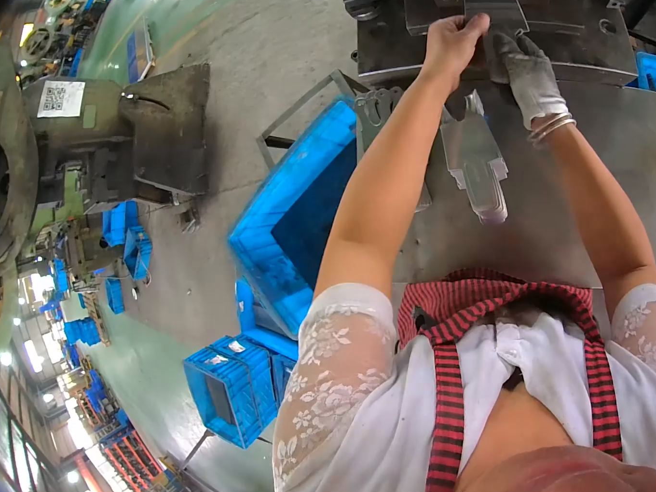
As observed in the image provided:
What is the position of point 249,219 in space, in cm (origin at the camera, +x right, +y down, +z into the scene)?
(-19.2, -6.3, 69.6)

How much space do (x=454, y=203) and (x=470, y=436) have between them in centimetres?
37.9

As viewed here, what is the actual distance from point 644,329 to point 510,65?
29.4 cm

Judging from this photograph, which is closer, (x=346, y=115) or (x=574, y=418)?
(x=574, y=418)

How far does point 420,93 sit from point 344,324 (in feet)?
0.750

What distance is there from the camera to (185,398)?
8.637 ft

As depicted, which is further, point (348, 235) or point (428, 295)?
point (428, 295)

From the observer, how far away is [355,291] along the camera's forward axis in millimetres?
242

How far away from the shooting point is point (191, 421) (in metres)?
2.767

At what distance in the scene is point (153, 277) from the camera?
7.868 ft

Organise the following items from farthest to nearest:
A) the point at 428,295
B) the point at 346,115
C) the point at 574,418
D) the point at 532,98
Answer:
1. the point at 346,115
2. the point at 428,295
3. the point at 532,98
4. the point at 574,418

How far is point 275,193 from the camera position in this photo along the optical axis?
2.218ft

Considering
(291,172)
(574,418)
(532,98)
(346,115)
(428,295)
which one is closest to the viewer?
(574,418)

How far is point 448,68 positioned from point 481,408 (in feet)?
1.021

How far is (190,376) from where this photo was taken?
3.835 feet

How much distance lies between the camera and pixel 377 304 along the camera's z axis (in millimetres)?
239

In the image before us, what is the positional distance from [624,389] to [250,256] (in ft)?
2.487

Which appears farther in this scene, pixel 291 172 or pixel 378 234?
pixel 291 172

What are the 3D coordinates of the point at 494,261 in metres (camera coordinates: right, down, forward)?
(0.275, 0.025, 0.435)

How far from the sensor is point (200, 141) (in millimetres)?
1693

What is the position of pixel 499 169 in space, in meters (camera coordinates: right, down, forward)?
(0.237, -0.112, 0.354)

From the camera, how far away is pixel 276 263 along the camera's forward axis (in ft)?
2.632

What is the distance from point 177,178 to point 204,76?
28.55 inches
